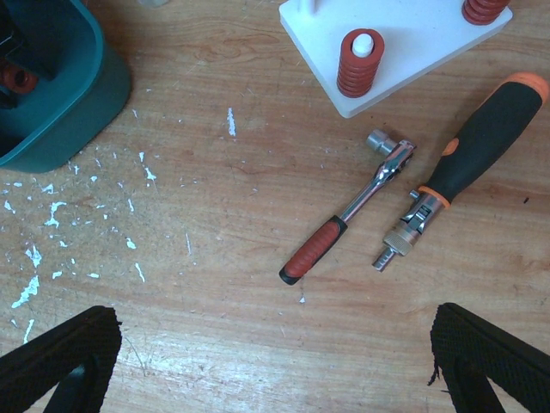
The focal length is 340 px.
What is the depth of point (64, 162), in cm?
31.6
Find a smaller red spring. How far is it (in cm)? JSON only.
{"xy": [356, 70], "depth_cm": 23.8}
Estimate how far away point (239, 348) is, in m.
0.279
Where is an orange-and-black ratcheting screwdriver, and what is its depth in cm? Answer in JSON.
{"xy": [509, 109], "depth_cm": 24.3}
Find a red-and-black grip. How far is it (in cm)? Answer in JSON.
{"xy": [325, 237], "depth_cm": 26.3}
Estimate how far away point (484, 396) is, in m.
0.078
